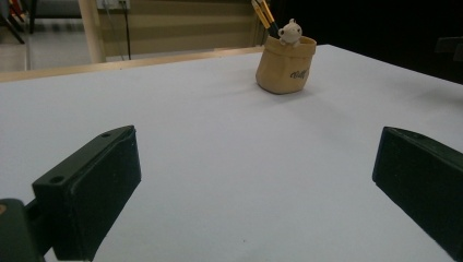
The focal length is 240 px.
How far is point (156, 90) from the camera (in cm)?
33.9
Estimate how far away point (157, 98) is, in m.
0.317
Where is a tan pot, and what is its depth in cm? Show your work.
Position in the image: (283, 69)
Endpoints: (261, 57), (310, 70)
Span in the image = √((310 - 261)² + (70 - 57)²) = 51 px
Actual span ≈ 7.8 cm
Distance from the camera = focal length · actual span / span in the image = 240 · 7.8 / 51 = 36.7 cm
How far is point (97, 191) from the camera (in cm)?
6.5
